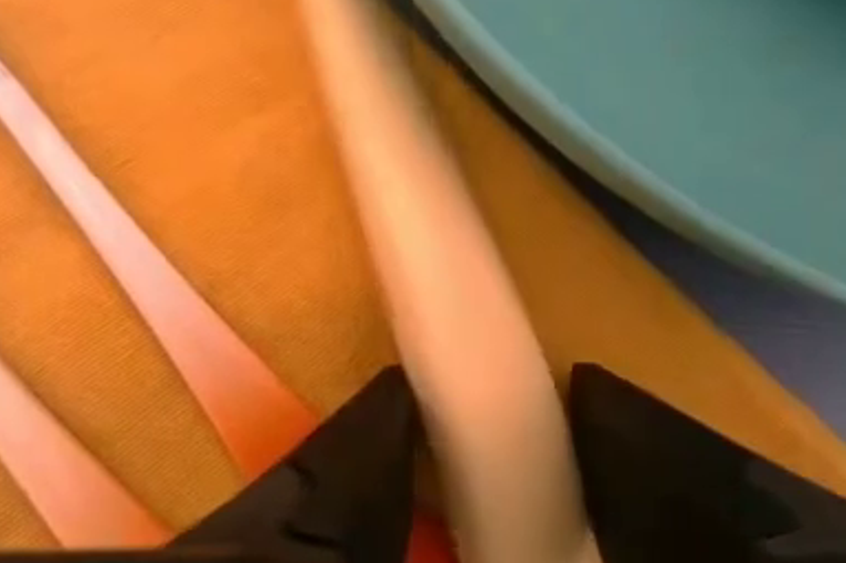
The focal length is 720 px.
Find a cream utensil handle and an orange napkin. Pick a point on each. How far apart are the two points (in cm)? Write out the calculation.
Cream utensil handle: pixel (425, 279), depth ≈ 9.9 cm
Orange napkin: pixel (127, 146), depth ≈ 11.1 cm
Gap across the image ≈ 5.1 cm
Depth gap = 11.1 - 9.9 = 1.2 cm
Total distance = sqrt(gap across the image^2 + depth gap^2) = sqrt(5.1^2 + 1.2^2) = 5.2 cm
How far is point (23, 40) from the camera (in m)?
0.113
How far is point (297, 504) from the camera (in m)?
0.066
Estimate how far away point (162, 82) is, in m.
0.114
